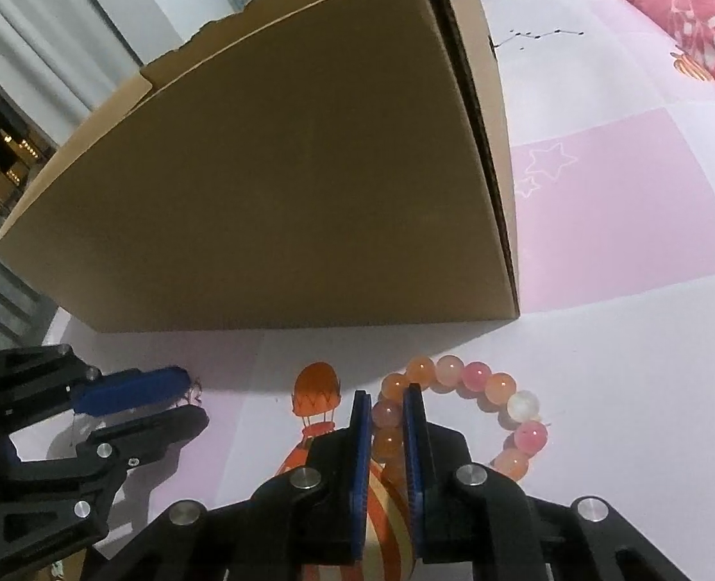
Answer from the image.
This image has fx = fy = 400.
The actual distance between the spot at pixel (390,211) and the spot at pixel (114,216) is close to 8.8 centimeters.
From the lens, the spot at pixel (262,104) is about 6.9 centimeters away.
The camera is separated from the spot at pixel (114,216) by 10.7 centimeters.
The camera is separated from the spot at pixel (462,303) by 11.9 centimeters.
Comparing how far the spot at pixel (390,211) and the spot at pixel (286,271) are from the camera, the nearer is the spot at pixel (390,211).
